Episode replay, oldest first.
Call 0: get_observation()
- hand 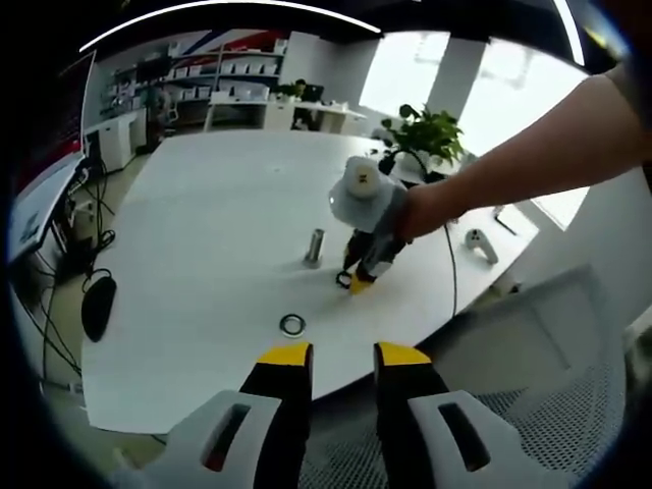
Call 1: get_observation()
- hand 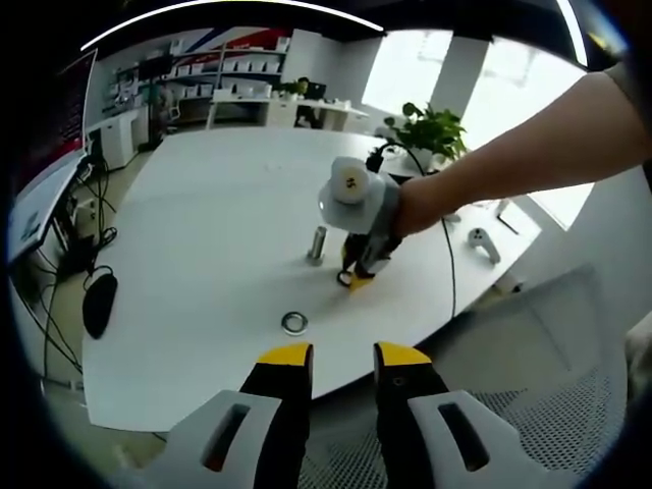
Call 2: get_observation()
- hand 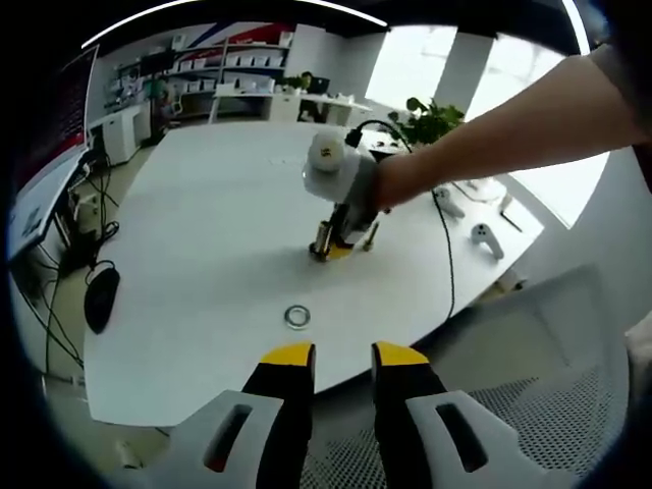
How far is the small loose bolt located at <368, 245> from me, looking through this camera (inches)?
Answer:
Approx. 15.9 inches
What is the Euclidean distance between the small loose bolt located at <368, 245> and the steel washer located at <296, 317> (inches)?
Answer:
Approx. 7.7 inches
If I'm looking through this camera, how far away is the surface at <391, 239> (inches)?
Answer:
Approx. 17.7 inches
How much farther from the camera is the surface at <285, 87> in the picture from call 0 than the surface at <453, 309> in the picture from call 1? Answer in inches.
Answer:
83.2 inches
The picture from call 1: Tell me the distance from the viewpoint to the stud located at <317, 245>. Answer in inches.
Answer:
Approx. 13.3 inches
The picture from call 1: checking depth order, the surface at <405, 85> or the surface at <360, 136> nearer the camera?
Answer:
The surface at <360, 136>
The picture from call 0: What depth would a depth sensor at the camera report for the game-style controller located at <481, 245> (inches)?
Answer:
Approx. 21.3 inches
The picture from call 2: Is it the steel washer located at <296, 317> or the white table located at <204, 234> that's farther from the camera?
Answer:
The white table
